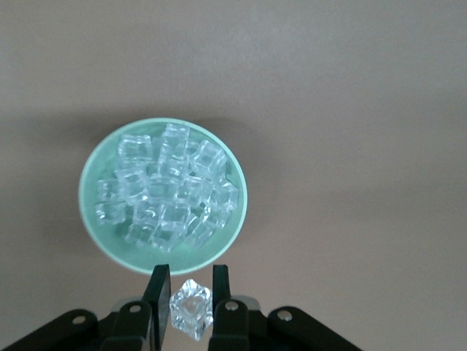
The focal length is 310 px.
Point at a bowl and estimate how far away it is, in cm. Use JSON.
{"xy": [185, 259], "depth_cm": 27.0}
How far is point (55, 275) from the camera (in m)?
0.322
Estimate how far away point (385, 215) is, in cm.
32.0
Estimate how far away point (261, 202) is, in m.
0.311
